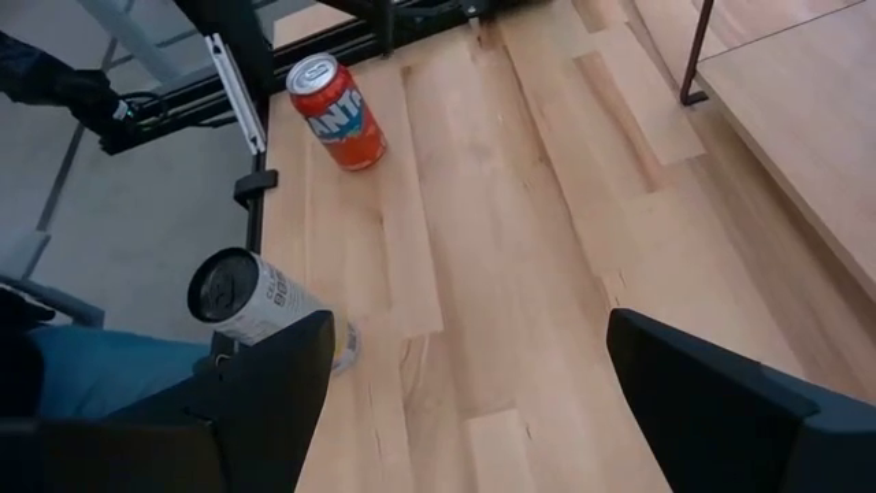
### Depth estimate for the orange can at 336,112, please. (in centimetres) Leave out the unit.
43.8

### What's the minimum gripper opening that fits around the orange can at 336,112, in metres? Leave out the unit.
0.061

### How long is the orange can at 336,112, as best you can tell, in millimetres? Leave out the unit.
127

